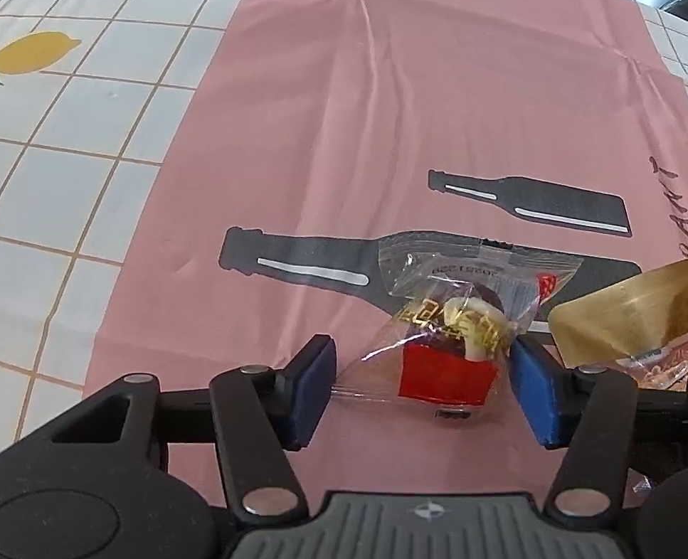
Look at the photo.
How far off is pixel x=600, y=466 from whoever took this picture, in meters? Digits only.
0.066
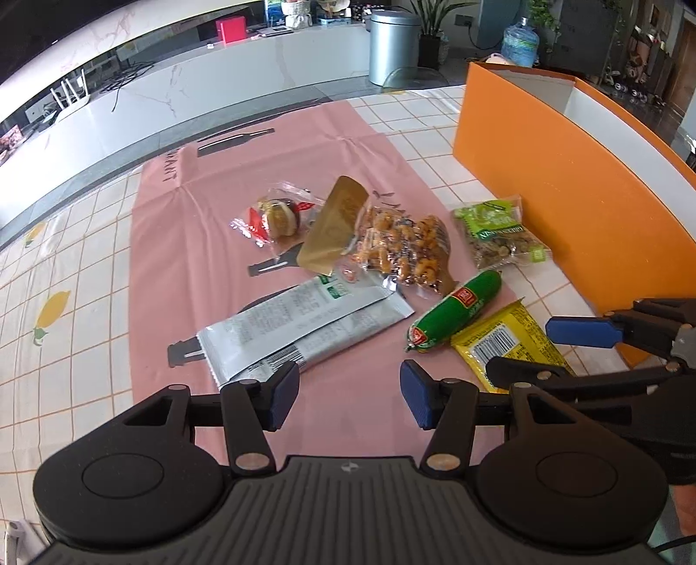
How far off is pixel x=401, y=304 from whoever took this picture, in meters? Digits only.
0.224
